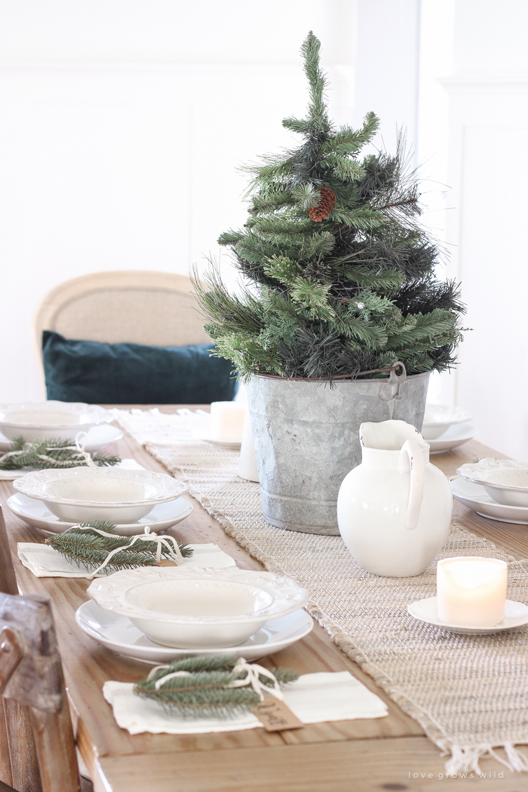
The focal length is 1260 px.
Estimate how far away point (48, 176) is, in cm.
535.1
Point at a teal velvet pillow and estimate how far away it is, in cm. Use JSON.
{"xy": [134, 373], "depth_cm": 402.2}
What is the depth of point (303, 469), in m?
1.903
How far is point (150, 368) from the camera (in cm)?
402.7
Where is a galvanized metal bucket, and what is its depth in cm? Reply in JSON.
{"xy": [320, 440], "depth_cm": 188.0}
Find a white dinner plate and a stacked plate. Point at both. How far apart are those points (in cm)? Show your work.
White dinner plate: pixel (154, 651), depth ≈ 136.5 cm
Stacked plate: pixel (195, 613), depth ≈ 148.4 cm
Offset in the image plane ≈ 4.4 cm
Depth offset = 148.4 - 136.5 = 11.9 cm
Distance = sqrt(offset in the image plane^2 + depth offset^2) = sqrt(4.4^2 + 11.9^2) = 12.7 cm
